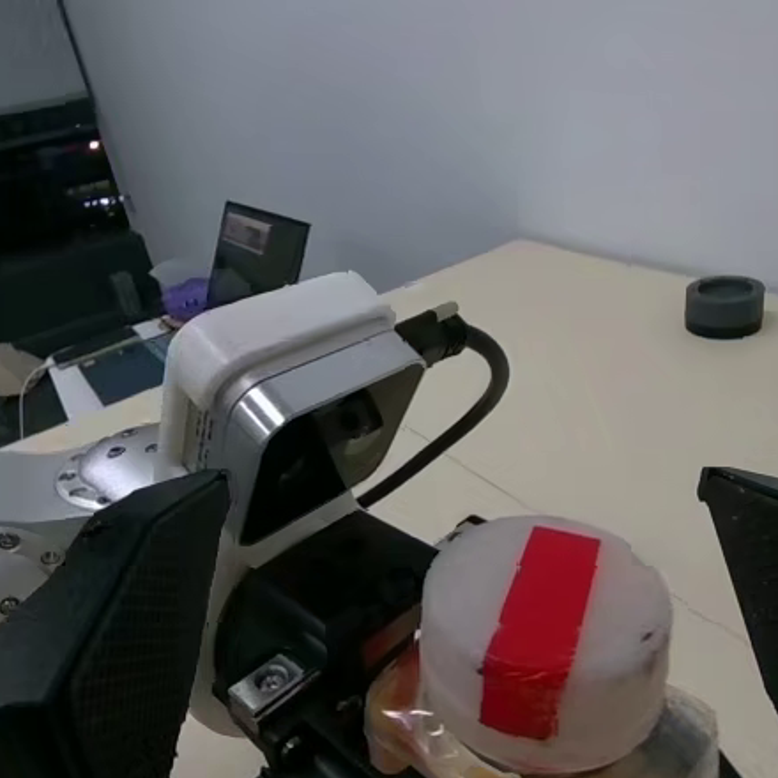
The object referred to as the red strip is roughly 3.1 cm long.
The red strip has a width of 1.0 cm.
